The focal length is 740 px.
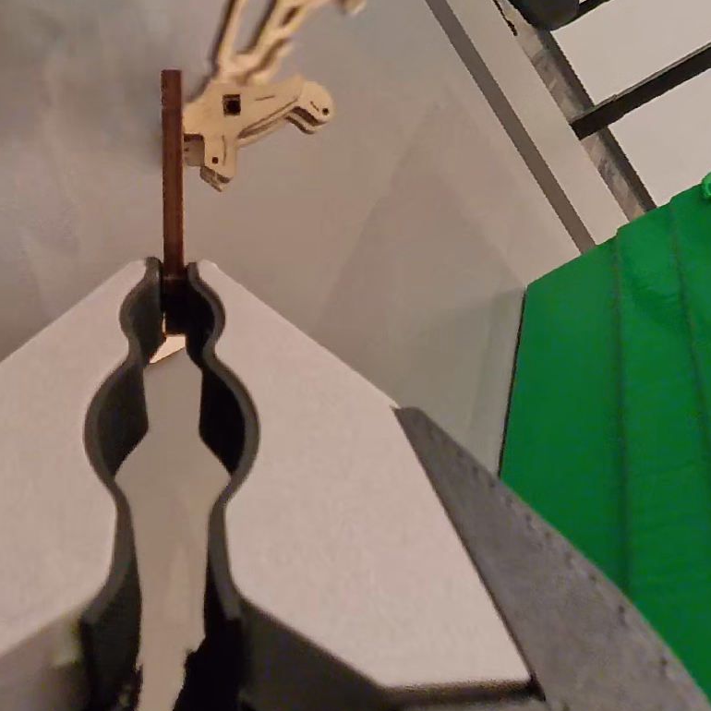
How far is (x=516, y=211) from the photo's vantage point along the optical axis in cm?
48.3

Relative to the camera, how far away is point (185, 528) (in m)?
0.174

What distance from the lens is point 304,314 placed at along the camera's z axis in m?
0.251

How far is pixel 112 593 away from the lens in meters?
0.068

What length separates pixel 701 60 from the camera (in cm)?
192.0

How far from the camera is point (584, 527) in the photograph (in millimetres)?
264

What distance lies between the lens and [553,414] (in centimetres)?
32.5
